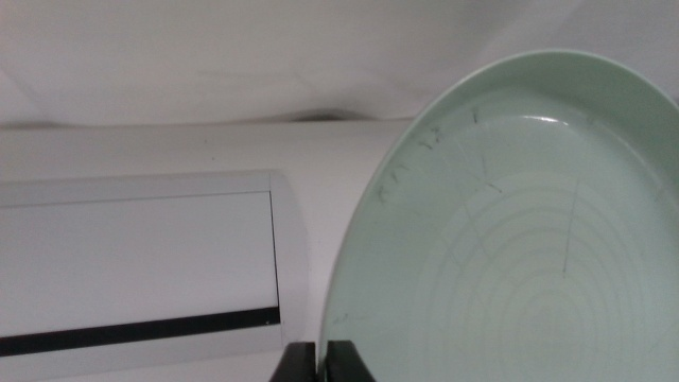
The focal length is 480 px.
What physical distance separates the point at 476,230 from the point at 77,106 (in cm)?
28.5

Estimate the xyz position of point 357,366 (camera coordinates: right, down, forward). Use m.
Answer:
(0.004, 0.034, 0.094)

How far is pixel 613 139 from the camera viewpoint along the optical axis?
0.177 m

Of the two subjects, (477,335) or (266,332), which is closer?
(477,335)

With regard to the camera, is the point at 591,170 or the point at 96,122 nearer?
the point at 591,170

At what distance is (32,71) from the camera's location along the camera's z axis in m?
0.273

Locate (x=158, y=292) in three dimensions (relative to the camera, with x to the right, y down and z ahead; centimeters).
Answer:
(-12.1, 6.8, 32.5)

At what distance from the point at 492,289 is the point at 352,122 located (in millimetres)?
255

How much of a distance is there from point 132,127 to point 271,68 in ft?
0.414

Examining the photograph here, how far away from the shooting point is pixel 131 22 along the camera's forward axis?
23.9 centimetres

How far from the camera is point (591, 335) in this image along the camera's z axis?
0.549 feet

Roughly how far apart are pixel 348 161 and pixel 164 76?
0.148 m

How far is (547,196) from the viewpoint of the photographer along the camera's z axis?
164mm

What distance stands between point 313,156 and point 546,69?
0.235m

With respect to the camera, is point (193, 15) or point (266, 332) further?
point (266, 332)

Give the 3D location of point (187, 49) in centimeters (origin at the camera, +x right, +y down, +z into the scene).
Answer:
(-8.4, -7.9, 26.7)

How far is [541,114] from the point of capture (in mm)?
167

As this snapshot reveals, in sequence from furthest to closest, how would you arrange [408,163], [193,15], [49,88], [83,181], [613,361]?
1. [83,181]
2. [49,88]
3. [193,15]
4. [613,361]
5. [408,163]

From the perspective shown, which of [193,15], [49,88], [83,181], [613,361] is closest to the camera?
[613,361]

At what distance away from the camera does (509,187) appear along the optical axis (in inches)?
6.26

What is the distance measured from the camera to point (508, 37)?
295 millimetres

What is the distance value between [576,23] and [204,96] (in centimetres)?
24.0

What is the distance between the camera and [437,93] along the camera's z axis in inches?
14.35
